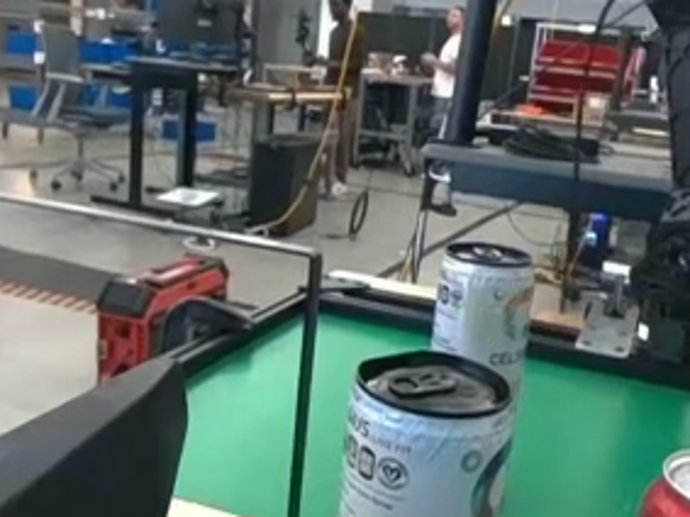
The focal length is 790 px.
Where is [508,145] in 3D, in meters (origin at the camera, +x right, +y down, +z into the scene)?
(0.271, -0.187, 1.290)

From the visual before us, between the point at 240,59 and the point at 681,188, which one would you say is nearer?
the point at 681,188

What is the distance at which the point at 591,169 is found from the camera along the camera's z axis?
3.844ft

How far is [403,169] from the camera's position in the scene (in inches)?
220.38

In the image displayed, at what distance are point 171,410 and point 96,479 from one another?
0.068 ft

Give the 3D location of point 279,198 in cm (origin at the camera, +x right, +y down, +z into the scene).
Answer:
(-38.0, -35.3, 471.9)

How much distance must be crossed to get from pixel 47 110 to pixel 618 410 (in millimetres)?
5171

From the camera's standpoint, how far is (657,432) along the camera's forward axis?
0.610 metres

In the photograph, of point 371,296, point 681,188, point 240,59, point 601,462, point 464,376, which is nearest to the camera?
point 464,376

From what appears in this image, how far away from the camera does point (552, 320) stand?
32.73 inches

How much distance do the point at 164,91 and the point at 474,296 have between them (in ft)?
15.950

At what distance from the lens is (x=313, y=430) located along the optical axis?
577mm

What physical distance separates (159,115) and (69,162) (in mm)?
677

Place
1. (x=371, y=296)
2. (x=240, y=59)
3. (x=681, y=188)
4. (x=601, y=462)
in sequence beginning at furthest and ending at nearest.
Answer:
1. (x=240, y=59)
2. (x=371, y=296)
3. (x=681, y=188)
4. (x=601, y=462)

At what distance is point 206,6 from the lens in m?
4.735

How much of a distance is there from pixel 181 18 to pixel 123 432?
4.913m

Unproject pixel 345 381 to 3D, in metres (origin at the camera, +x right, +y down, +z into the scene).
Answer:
(0.001, 0.104, 0.670)

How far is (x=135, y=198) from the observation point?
487.4cm

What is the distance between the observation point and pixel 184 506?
0.378 m

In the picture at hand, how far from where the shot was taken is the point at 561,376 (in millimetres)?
710

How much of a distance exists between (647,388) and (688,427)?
3.11 inches

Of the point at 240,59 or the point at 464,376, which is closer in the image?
the point at 464,376
